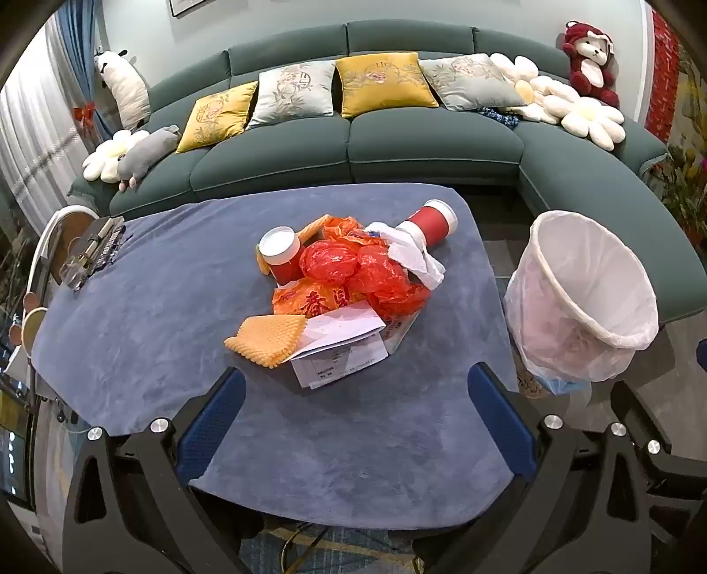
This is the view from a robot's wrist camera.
How wide is the red paper cup located at (281,247), for grasping purposes (inches)? No need to be exact. Tell me briefly.
About 2 inches across.
Say the depth of the blue cloth located at (391,445). Use inches. No need to be exact. Answer in a sentence.
It's roughly 10 inches from the lens.
need distance the white tissue located at (403,250) to the blue cloth located at (391,445)
Use inches. No need to be exact. Answer in a sentence.
That's roughly 8 inches.
How long is the red paper cup located at (281,247) please (inches)? No need to be exact. Tell me briefly.
3 inches end to end.
Camera-to-red paper cup located at (281,247) range (inches)? No need to be exact. Tell me briefly.
Roughly 13 inches.
